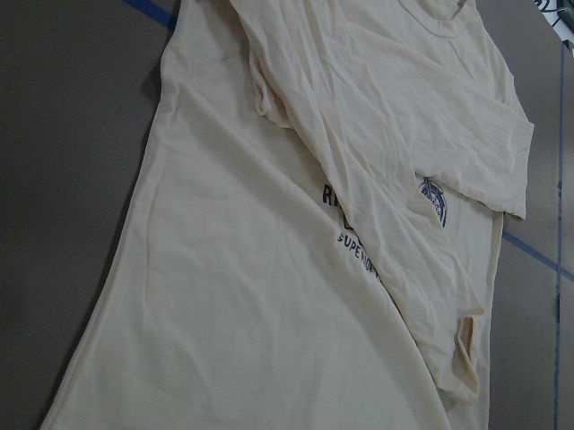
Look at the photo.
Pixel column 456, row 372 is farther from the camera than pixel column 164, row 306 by 6 in.
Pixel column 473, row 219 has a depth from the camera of 18 in.
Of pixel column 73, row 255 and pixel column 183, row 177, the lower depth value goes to pixel column 73, row 255.
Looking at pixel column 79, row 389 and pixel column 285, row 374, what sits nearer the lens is pixel column 79, row 389.
